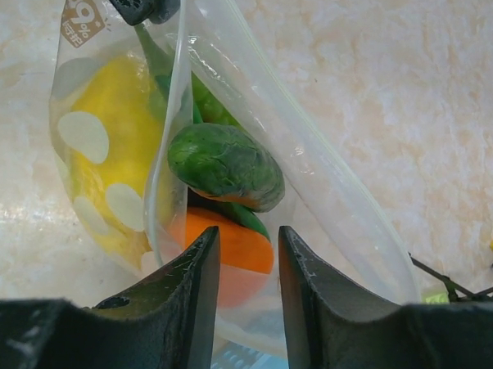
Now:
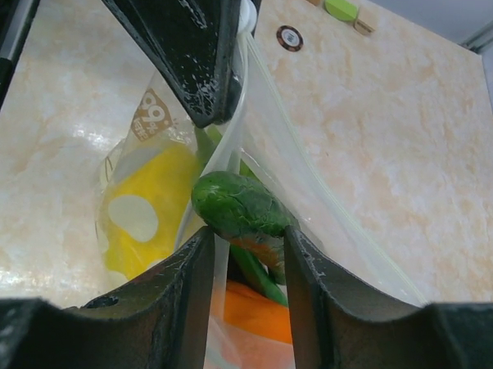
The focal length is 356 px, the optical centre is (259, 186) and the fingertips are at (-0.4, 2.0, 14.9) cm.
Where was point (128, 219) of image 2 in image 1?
[80, 139]
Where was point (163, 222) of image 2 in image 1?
[115, 141]
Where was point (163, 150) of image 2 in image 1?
[106, 63]
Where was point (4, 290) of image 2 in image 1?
out of view
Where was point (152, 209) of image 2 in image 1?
[103, 127]
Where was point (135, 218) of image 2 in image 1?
[87, 137]
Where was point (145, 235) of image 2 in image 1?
[99, 155]
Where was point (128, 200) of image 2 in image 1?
[78, 118]
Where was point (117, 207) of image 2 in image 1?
[67, 125]
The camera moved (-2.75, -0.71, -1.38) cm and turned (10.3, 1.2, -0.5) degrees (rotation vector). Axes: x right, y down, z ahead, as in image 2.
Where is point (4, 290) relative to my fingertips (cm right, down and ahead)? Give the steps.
Same point in image 1: out of view, so can't triangulate
Estimated depth ~ 26.8 cm
Right of the camera ~ -19.5 cm
Down from the camera ~ 8.0 cm
From the fingertips = (right, down, depth) - fingertips = (-19.5, 8.0, 26.8) - (-0.4, 2.0, 14.9) = (-19.1, 6.0, 11.9) cm
Is that point where the fingertips would close? no
